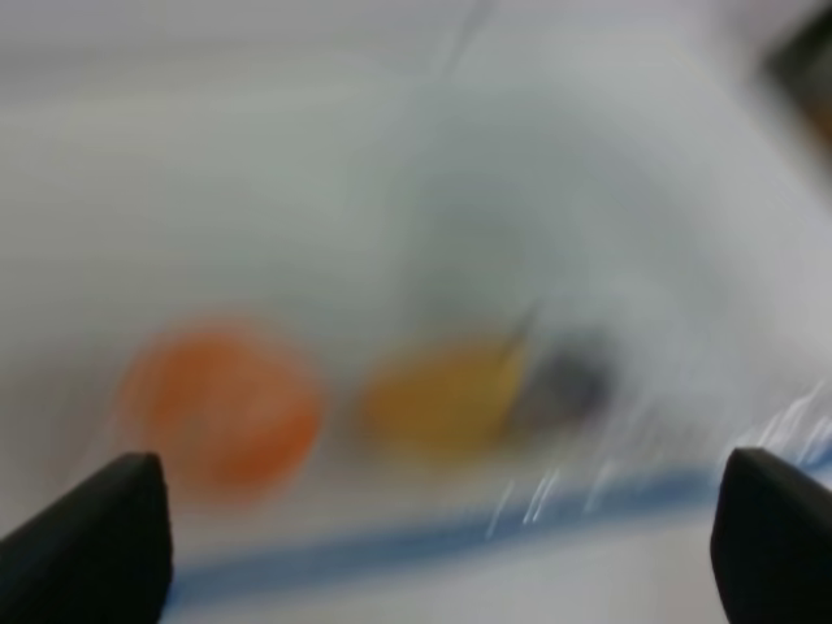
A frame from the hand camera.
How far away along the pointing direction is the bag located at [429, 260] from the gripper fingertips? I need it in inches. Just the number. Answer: 11.4
